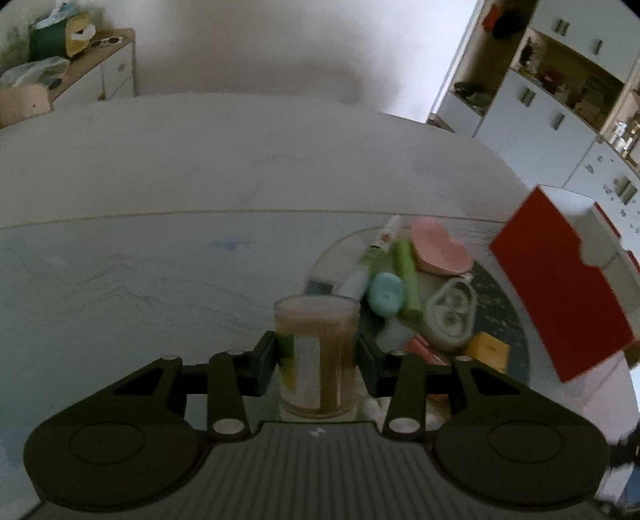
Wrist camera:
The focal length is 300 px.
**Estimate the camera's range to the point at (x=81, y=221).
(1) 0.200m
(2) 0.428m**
(1) 0.200m

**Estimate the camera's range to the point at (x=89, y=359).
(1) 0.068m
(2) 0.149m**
(2) 0.149m

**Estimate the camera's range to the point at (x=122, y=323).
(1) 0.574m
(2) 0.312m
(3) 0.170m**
(3) 0.170m

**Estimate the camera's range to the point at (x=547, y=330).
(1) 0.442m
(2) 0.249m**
(2) 0.249m

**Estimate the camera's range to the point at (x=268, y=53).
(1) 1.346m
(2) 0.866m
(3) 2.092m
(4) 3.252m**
(2) 0.866m

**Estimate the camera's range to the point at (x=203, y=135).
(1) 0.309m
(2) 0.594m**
(1) 0.309m

